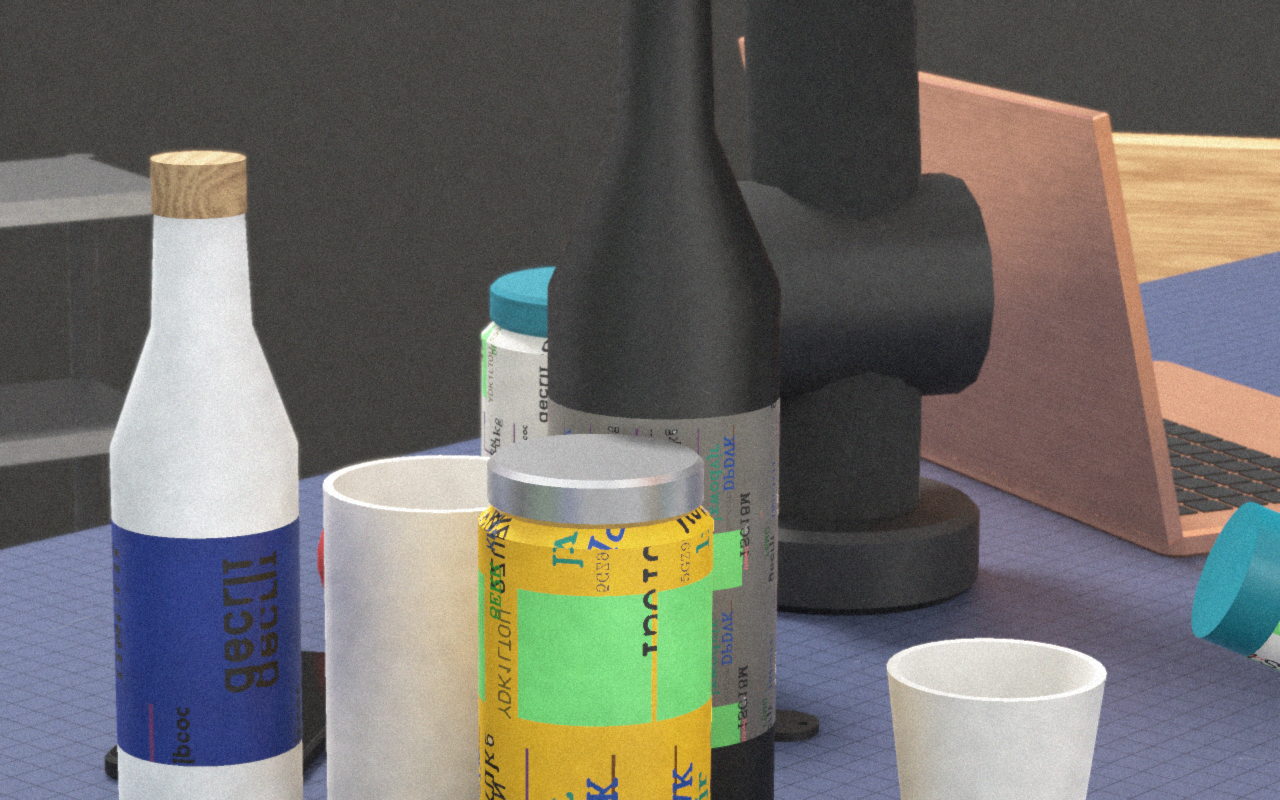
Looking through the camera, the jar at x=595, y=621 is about 107.5 cm away.
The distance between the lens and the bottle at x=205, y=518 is 112.3 cm.
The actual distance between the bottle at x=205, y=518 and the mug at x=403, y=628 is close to 9.2 cm.
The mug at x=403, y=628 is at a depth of 118.2 cm.
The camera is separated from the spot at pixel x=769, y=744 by 118.4 cm.
